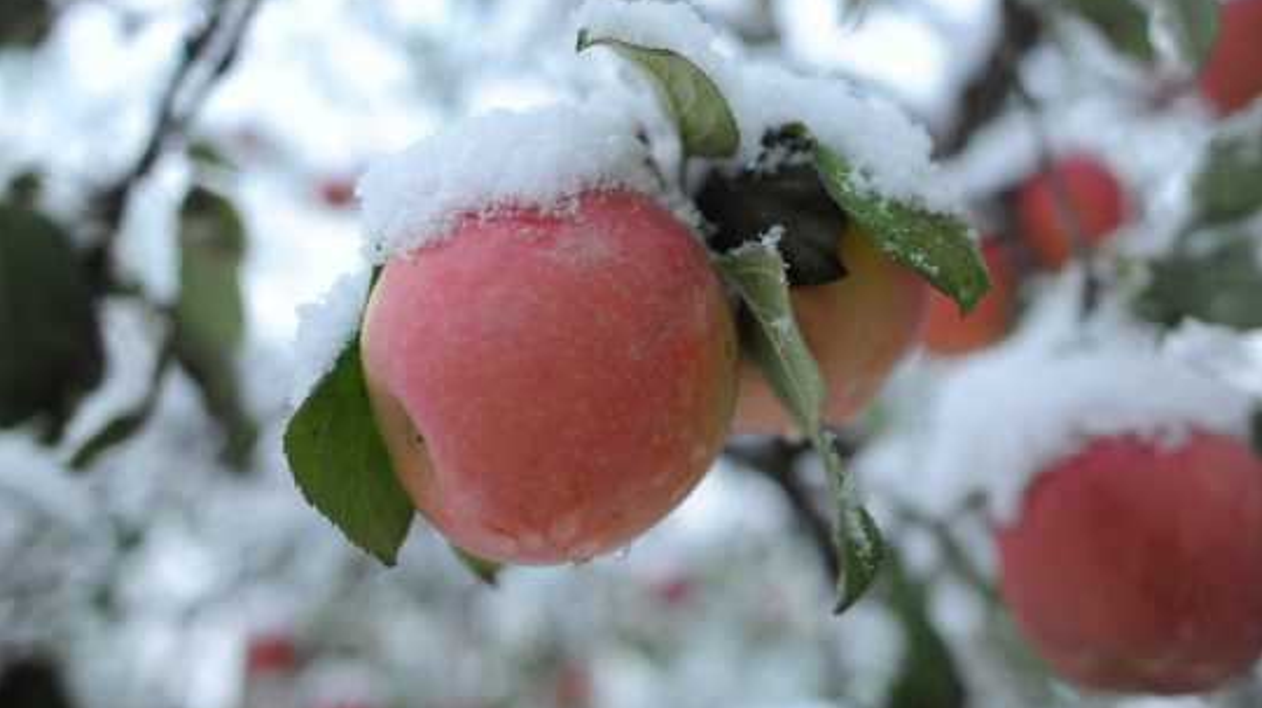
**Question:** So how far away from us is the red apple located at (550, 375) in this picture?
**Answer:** 323 mm, roughly.

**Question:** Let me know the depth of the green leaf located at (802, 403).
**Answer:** Roughly 324 mm.

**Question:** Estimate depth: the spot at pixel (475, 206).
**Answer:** Somewhere near 340 mm.

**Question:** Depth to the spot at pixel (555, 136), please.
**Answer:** I'd estimate 344 mm.

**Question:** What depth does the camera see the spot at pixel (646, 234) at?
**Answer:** It's about 338 mm away.

